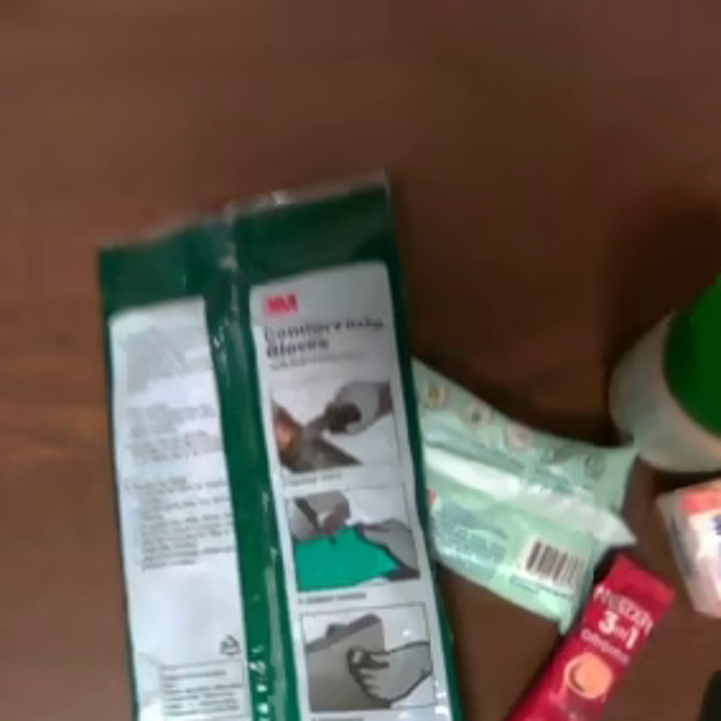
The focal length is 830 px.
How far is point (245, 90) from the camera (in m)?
0.41
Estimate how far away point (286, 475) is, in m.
0.34
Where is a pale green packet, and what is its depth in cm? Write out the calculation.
Position in the image: (526, 487)
Opposite edges: (473, 578), (532, 432)
Apparent span = sqrt((532 - 473)^2 + (578 - 432)^2) = 157 px
Physical span ≈ 6.4 cm
Distance from the camera = focal length * physical span / apparent span = 830 * 6.4 / 157 = 33.8 cm
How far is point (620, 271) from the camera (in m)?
0.38
